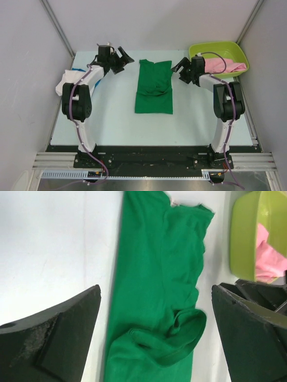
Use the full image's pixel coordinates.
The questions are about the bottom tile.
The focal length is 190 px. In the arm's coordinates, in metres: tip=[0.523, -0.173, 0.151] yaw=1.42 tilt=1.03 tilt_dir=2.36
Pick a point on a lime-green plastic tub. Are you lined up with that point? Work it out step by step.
Lime-green plastic tub: pixel (248, 226)
Going straight down, the gripper lands at: (82, 272)
Offset right in the picture ≈ 0.398 m
Offset up in the picture ≈ 0.077 m
Picture right, in the arm's axes = (cos(yaw), sin(yaw)) = (cos(1.42), sin(1.42)) = (0.150, 0.989)
Picture up, in the arm's axes = (-sin(yaw), cos(yaw)) = (-0.989, 0.150)
Move = offset right × picture right + offset up × picture up = 0.398 × (0.150, 0.989) + 0.077 × (-0.989, 0.150) = (-0.016, 0.405) m
New position = tip + move = (0.523, -0.173) + (-0.016, 0.405) = (0.507, 0.232) m
Distance to move = √((-0.016)² + 0.405²) = 0.405 m
Lined up (within 0.02 m)? 0.405 ≥ 0.02, so no
